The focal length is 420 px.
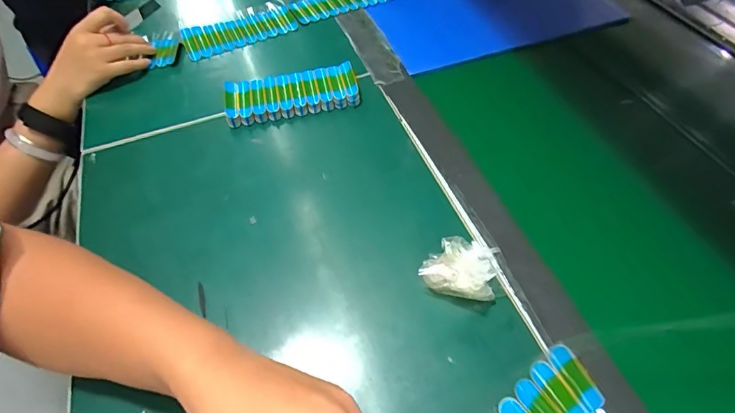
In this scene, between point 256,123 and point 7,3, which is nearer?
point 256,123

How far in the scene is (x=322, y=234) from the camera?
389 millimetres

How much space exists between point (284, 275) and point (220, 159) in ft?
0.56

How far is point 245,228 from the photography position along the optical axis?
40.1 cm

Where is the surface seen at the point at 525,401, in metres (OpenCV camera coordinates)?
(0.100, 0.123, 0.264)

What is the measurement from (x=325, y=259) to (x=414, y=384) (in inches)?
5.04

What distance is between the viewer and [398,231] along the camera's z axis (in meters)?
0.38

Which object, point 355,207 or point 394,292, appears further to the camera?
point 355,207

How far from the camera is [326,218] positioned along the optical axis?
0.40 meters

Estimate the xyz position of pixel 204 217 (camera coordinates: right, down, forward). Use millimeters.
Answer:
(-161, 11, 412)

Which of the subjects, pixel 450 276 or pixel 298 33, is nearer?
pixel 450 276

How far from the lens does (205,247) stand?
38.9cm

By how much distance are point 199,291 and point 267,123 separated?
0.698 feet

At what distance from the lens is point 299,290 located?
0.36 metres

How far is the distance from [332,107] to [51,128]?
13.90 inches

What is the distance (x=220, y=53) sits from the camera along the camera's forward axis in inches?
22.18

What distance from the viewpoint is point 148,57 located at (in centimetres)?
54.7

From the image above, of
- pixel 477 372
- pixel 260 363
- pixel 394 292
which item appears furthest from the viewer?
pixel 394 292

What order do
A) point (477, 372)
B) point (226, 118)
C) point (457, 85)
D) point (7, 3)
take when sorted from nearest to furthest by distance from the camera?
1. point (477, 372)
2. point (226, 118)
3. point (457, 85)
4. point (7, 3)

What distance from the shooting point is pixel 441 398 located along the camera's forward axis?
0.30 meters

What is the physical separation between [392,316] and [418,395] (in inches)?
2.50

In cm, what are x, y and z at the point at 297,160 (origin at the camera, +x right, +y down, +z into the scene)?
(-7.4, -4.8, 44.2)

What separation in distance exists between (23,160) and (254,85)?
12.25 inches
